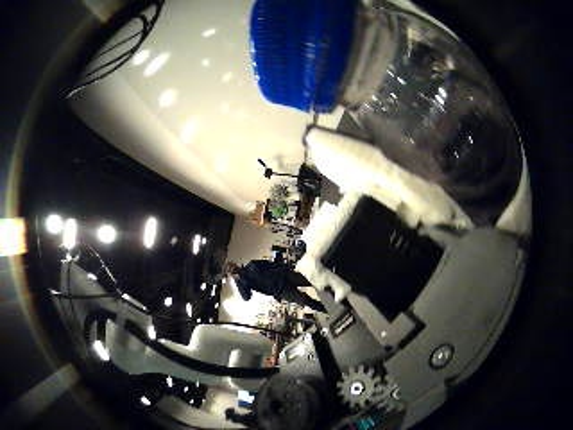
I'd like the distance from the camera to pixel (299, 117).
(a) 153 centimeters
(b) 74 centimeters
(c) 17 centimeters
(d) 36 centimeters
(b) 74 centimeters

How far apart are pixel (192, 151) and pixel (235, 99) in real space, point to point?
(a) 69 centimeters
(b) 102 centimeters
(b) 102 centimeters

Could you tell me how far apart pixel (299, 117) and pixel (228, 294) really are?
(a) 118 centimeters
(b) 212 centimeters
(c) 686 centimeters
(d) 382 centimeters
(c) 686 centimeters

Could you work out the distance between pixel (188, 117) and pixel (219, 298)?
(a) 404 centimeters
(b) 700 centimeters
(b) 700 centimeters

How far from the camera would you say pixel (219, 298) is?
(a) 538 centimeters
(b) 289 centimeters
(a) 538 centimeters

Need depth of pixel (188, 117) from the camera.
(a) 79 centimeters
(b) 378 centimeters
(c) 173 centimeters
(a) 79 centimeters

